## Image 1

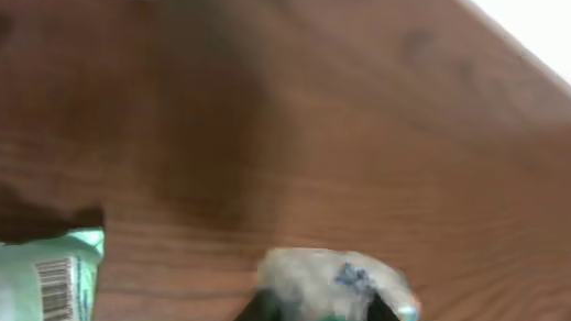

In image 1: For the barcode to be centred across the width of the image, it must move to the right.
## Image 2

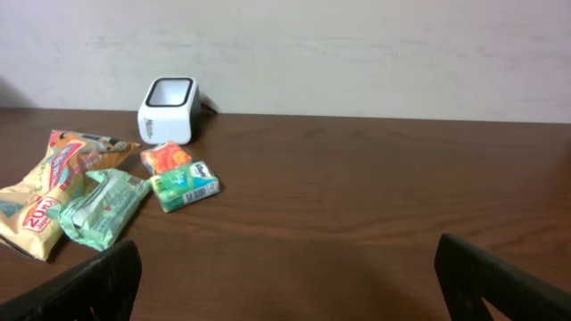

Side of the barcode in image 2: left.
